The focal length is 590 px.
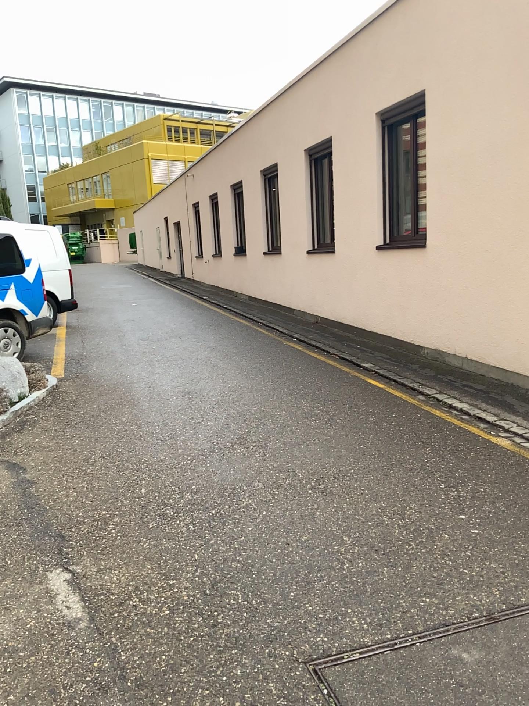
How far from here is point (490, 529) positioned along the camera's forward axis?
10.2 ft

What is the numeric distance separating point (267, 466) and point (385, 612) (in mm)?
1665

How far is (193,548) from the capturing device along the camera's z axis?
2963 mm

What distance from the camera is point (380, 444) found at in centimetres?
438

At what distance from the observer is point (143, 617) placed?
2.43 metres

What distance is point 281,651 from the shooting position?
2.23 meters

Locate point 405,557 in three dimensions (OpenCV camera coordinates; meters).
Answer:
(0.69, 1.03, 2.84)

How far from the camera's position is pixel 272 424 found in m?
4.81

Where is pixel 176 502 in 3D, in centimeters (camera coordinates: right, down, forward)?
(-52, 93, 348)

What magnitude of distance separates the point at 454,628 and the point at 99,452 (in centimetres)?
280

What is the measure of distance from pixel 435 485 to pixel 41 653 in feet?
7.88

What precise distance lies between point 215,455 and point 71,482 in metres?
0.99

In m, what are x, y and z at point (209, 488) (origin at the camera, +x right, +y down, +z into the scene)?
(-0.34, 0.89, 3.67)

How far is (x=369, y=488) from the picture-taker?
3631 mm

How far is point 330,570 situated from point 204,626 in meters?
0.67

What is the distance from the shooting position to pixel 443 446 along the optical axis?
434 centimetres

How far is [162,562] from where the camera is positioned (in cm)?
284
